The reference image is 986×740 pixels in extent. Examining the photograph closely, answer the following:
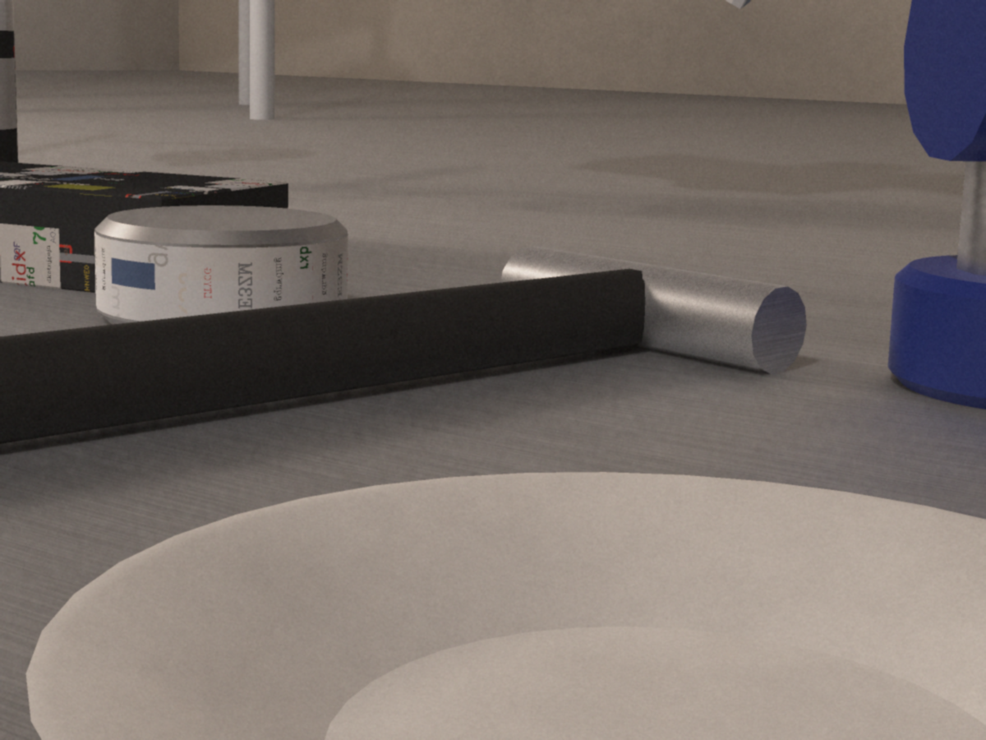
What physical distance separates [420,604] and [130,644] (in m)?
0.056

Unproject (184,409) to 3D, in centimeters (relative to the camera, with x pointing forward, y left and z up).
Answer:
(40.9, 7.7, -1.0)

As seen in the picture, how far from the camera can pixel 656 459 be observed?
0.389m

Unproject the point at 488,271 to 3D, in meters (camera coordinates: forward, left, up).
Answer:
(0.694, 0.002, 0.042)

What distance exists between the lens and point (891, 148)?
1640mm

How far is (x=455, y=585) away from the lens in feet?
0.876

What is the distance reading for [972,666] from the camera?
0.800ft

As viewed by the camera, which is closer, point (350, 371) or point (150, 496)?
point (150, 496)

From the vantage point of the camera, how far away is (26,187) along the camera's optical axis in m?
0.615

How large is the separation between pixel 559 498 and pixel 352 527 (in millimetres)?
40

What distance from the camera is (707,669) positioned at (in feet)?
0.815

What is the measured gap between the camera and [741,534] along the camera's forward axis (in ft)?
0.926

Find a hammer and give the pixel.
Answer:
[389, 341]

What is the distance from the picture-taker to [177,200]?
599 millimetres

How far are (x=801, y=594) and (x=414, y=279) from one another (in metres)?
0.414

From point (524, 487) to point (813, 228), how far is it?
0.633 m

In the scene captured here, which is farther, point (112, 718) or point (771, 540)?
point (771, 540)

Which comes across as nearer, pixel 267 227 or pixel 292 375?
pixel 292 375
